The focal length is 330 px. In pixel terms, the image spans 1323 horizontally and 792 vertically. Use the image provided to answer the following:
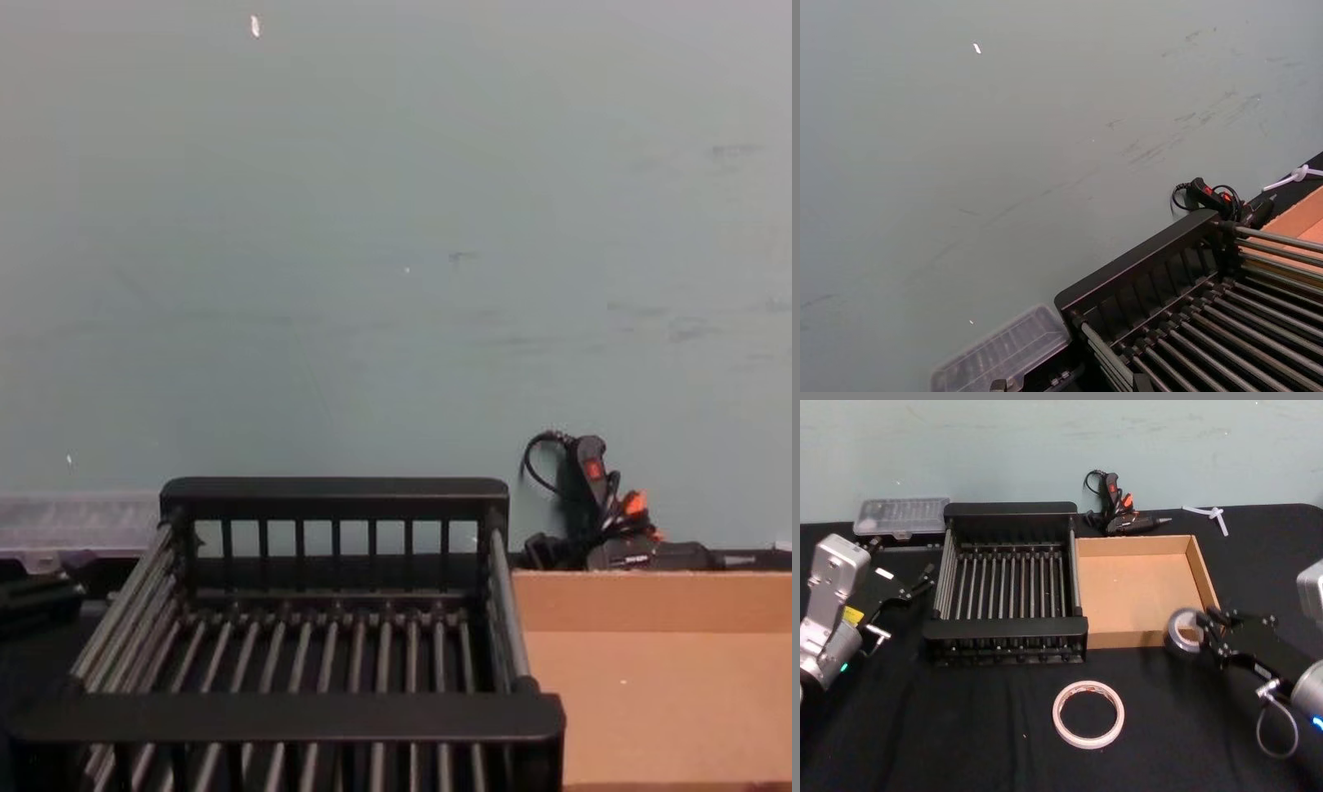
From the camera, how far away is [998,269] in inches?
16.97

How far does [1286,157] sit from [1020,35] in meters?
0.53

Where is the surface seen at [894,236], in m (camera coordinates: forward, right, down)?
(0.380, -0.200, 0.048)

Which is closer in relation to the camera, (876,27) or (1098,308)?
(876,27)

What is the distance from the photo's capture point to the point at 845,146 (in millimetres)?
340

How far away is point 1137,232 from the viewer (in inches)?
19.70

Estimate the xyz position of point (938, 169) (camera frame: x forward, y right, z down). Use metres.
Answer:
(0.375, -0.146, -0.031)

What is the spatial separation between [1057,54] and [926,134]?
0.18 metres

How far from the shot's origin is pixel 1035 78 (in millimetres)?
380

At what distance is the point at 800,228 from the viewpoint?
1.152ft

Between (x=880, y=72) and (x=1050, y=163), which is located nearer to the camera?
(x=880, y=72)

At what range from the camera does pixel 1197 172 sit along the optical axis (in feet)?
1.71

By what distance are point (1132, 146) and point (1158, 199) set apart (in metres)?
0.10

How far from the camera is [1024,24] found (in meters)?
0.35

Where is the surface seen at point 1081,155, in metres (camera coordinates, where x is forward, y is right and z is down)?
(0.432, 0.023, -0.055)

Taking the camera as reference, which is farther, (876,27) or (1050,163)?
(1050,163)

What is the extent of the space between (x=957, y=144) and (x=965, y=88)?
64 millimetres

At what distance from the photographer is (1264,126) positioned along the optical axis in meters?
0.55

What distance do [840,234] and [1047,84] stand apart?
293mm

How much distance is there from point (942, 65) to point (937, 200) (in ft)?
0.50

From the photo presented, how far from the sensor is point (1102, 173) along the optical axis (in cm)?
45.3
